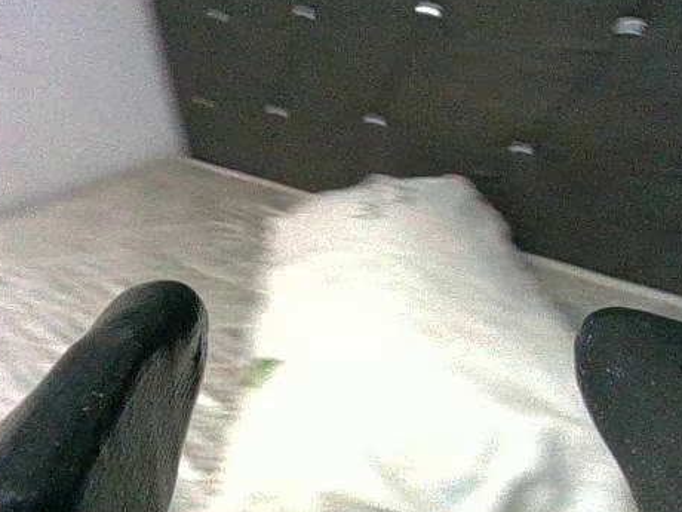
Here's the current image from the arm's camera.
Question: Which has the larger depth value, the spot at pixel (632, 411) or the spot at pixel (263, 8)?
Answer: the spot at pixel (263, 8)

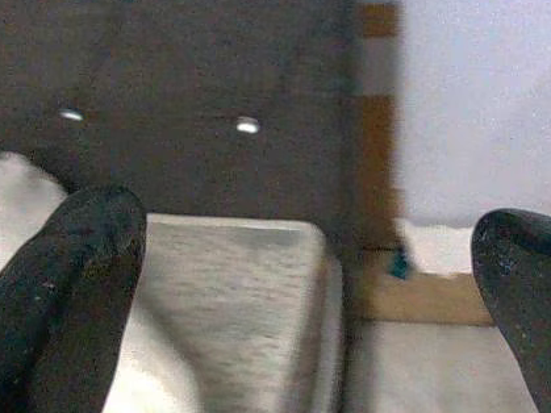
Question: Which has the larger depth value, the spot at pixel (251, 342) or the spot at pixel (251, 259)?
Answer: the spot at pixel (251, 259)

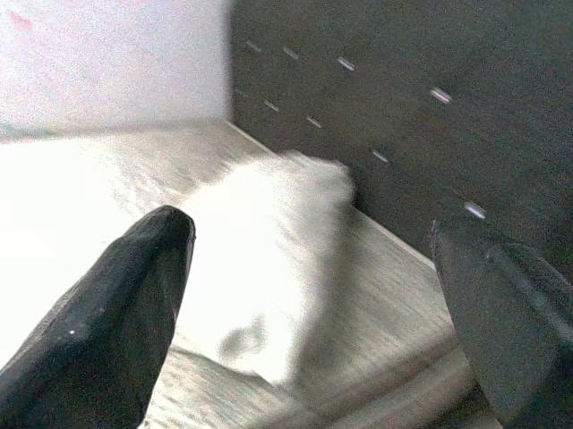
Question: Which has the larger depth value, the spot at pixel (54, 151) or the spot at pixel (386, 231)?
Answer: the spot at pixel (54, 151)

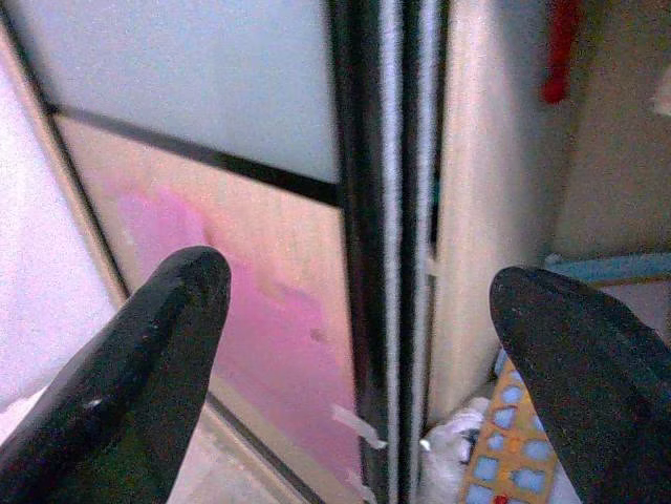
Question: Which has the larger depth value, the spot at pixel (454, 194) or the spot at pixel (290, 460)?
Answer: the spot at pixel (290, 460)

